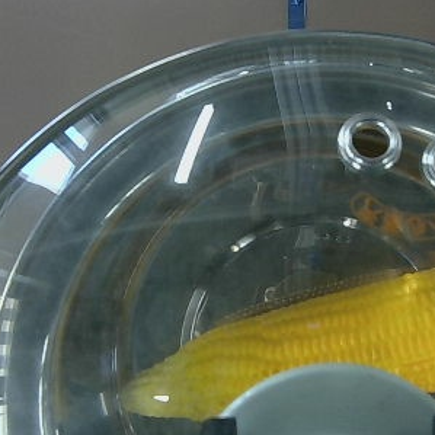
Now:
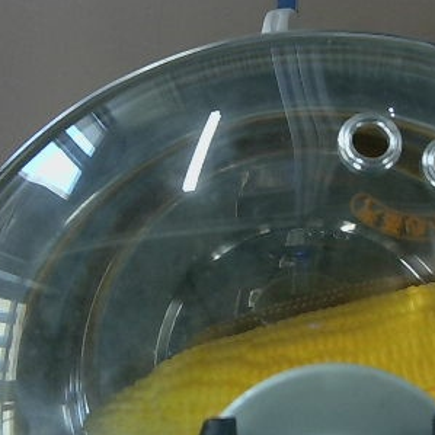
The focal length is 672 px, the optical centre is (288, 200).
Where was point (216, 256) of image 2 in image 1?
[233, 250]
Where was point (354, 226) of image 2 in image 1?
[355, 221]
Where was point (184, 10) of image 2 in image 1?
[204, 33]
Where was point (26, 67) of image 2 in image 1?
[65, 85]
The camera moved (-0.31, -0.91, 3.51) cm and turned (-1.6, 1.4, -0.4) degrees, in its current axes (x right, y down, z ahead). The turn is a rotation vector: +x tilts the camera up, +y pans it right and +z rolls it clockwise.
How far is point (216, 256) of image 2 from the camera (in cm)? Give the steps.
Match in image 1: (233, 250)
Lens distortion: small
Without the rotation = (233, 250) rotated by (1.6, -1.4, 0.4) degrees = (216, 231)
Shift in y = 231 - 256 = -25 px
Pixels from centre = 231 - 200 = 31 px
Depth = (focal length * move down - pixels from centre * move ahead) / shift = (672 * (-0.91) - 31 * 3.51) / (-25) = (-611.52 - 108.81) / (-25) = -720.33 / (-25) = 28.8 cm
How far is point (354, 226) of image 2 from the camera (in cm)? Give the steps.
Match in image 1: (355, 221)
Lens distortion: small
Without the rotation = (355, 221) rotated by (1.6, -1.4, 0.4) degrees = (338, 203)
Shift in y = 203 - 226 = -23 px
Pixels from centre = 203 - 200 = 3 px
Depth = (focal length * move down - pixels from centre * move ahead) / shift = (672 * (-0.91) - 3 * 3.51) / (-23) = (-611.52 - 10.53) / (-23) = -622.05 / (-23) = 27.0 cm
